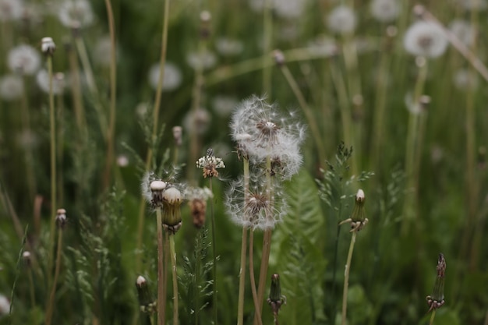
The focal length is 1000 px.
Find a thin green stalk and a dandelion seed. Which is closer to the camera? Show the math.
Thin green stalk: pixel (52, 167), depth ≈ 71.0 cm
Dandelion seed: pixel (425, 40), depth ≈ 95.8 cm
Depths: 71.0 < 95.8
Closer: thin green stalk
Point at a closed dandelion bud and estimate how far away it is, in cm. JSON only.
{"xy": [438, 286], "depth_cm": 58.6}
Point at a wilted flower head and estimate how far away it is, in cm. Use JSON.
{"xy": [268, 134], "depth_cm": 56.7}
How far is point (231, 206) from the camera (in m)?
0.59
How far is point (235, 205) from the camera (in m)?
0.59
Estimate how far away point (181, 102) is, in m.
1.15
